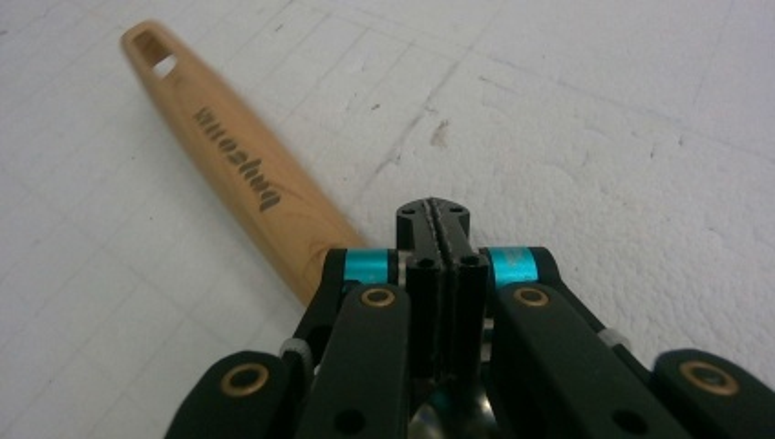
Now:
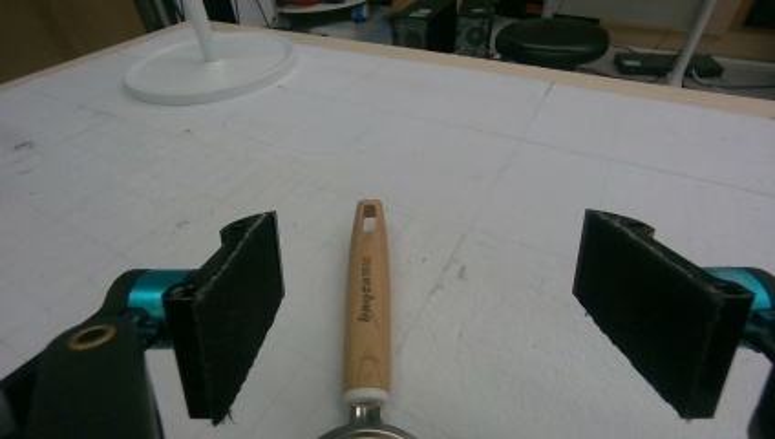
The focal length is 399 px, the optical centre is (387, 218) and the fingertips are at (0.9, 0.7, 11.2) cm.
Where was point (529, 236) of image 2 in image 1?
[576, 70]
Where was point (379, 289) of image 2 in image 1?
[264, 153]
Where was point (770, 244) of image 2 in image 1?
out of view
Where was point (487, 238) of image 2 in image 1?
[497, 70]
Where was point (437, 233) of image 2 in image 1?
[409, 58]
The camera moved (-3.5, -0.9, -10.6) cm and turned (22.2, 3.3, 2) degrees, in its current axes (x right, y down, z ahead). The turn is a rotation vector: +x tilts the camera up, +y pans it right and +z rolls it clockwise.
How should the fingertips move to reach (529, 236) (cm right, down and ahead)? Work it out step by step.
Same point in image 1: (576, 70)
Lens distortion: small
Corrected for the turn = (576, 70) rotated by (-22.2, -3.3, -2) degrees = (535, 227)
Shift in y = 227 − 236 = -9 px, too small to triangulate
Estimated depth ≈ 25.8 cm
Right of the camera = (x − centre x) × depth / focal length = (529 − 387) × 25.8 / 399 = 9.2 cm
Down from the camera = (y − centre y) × depth / focal length = (236 − 218) × 25.8 / 399 = 1.2 cm
Offset = (right, down, depth) − fingertips = (9.2, 1.2, 25.8) − (0.9, 0.7, 11.2) = (8.3, 0.5, 14.6) cm
Is that point where the fingertips would close? no
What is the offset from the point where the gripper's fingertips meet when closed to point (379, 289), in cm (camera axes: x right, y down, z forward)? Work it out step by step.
Same point in image 1: (264, 153)
Lens distortion: small
Corrected for the turn = (264, 153) rotated by (-22.2, -3.3, -2) degrees = (237, 315)
Shift in x = 237 − 379 = -142 px
Pixels from centre = 237 − 387 = -150 px
Depth = (focal length × move right − pixels from centre × move ahead) / shift = (399 × (-3.5) − (-150) × (-10.6)) / (-142) = (-1396.5 − 1590) / (-142) = -2986.5 / (-142) = 21.0 cm
Right of the camera = (x − centre x) × depth / focal length = (379 − 387) × 21.0 / 399 = -0.4 cm
Down from the camera = (y − centre y) × depth / focal length = (289 − 218) × 21.0 / 399 = 3.7 cm
Offset = (right, down, depth) − fingertips = (-0.4, 3.7, 21.0) − (0.9, 0.7, 11.2) = (-1.3, 3.0, 9.8) cm
Is that point where the fingertips would close? no
